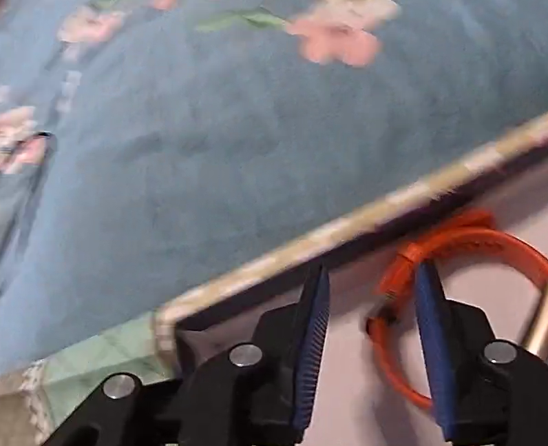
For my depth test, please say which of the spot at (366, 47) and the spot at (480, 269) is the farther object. spot at (366, 47)
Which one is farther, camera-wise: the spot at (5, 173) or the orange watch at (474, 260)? spot at (5, 173)
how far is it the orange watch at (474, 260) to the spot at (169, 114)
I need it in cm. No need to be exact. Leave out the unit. 27
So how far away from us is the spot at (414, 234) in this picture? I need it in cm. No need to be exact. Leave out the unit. 15
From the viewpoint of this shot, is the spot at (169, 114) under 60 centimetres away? yes
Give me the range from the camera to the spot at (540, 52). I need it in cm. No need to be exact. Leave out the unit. 28
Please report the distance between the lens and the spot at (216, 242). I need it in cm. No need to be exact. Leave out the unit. 30
